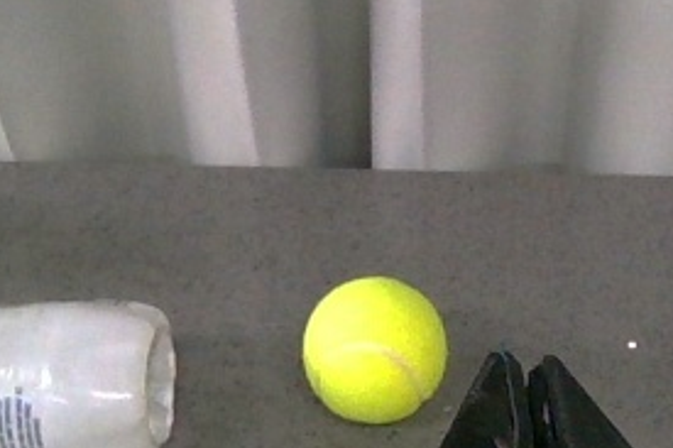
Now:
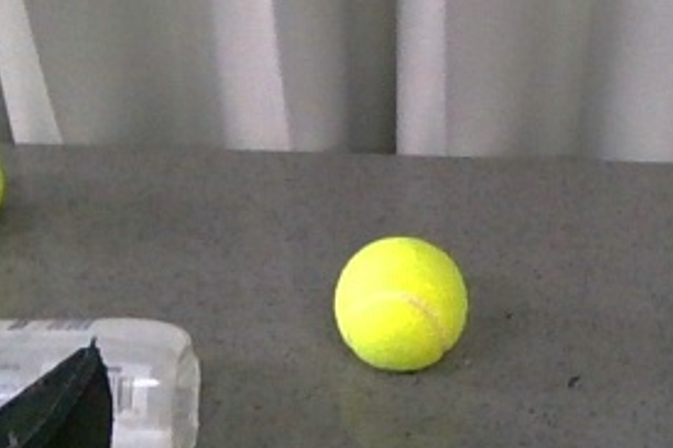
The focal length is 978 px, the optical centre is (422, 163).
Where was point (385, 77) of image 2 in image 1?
[358, 86]
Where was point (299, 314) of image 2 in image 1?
[266, 356]
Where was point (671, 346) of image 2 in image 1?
[666, 387]
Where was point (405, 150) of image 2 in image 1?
[380, 164]
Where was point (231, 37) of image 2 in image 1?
[192, 48]
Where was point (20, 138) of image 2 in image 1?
out of view
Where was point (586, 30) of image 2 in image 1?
[572, 37]
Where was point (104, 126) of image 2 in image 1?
[58, 140]
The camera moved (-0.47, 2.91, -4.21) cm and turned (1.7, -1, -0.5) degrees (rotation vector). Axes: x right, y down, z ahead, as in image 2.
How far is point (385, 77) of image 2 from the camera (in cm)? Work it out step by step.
In image 1: (358, 86)
Lens distortion: small
With the camera's turn undone = (358, 86) rotated by (-1.7, 1, 0.5) degrees = (376, 115)
Disparity in y = 115 - 77 = 38 px
Pixels from centre = 115 - 163 = -48 px
Depth = (focal length * move down - pixels from centre * move ahead) / disparity = (978 * 2.91 - (-48) * (-4.21)) / 38 = (2845.98 - 202.08) / 38 = 2643.9 / 38 = 69.6 cm
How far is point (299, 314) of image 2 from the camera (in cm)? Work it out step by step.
In image 1: (266, 356)
Lens distortion: small
With the camera's turn undone = (266, 356) rotated by (-1.7, 1, 0.5) degrees = (281, 384)
Disparity in y = 384 - 314 = 70 px
Pixels from centre = 384 - 163 = 221 px
Depth = (focal length * move down - pixels from centre * move ahead) / disparity = (978 * 2.91 - 221 * (-4.21)) / 70 = (2845.98 - (-930.41)) / 70 = 3776.39 / 70 = 53.9 cm
